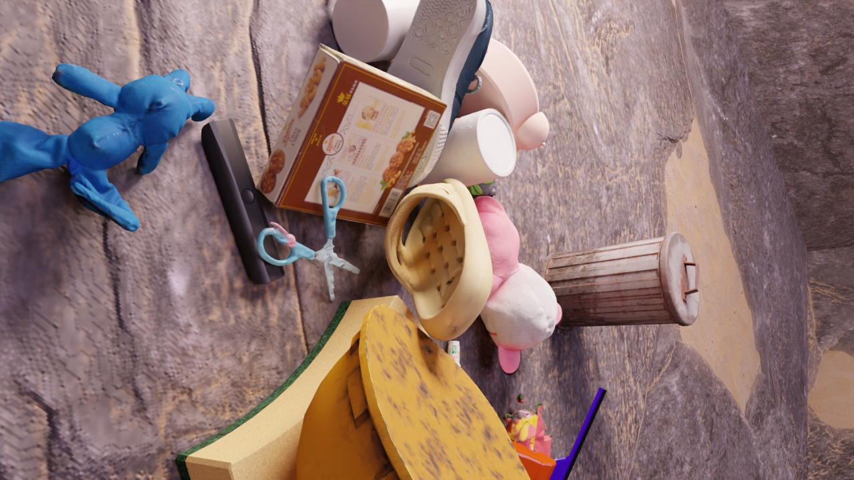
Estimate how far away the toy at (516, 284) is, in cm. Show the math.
Edges: (475, 197), (534, 346)
Physical size parallel to the image plane ≈ 20.4 cm
Apparent size = √((534 - 475)² + (346 - 197)²) = 160 px
Focal length ≈ 610 px
Distance = focal length × physical size / apparent size = 610 × 20.4 / 160 = 77.8 cm
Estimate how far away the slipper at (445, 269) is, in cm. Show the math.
Edges: (418, 186), (462, 334)
Physical size parallel to the image plane ≈ 15.1 cm
Apparent size = √((462 - 418)² + (334 - 186)²) = 154 px
Distance = focal length × physical size / apparent size = 610 × 15.1 / 154 = 59.8 cm
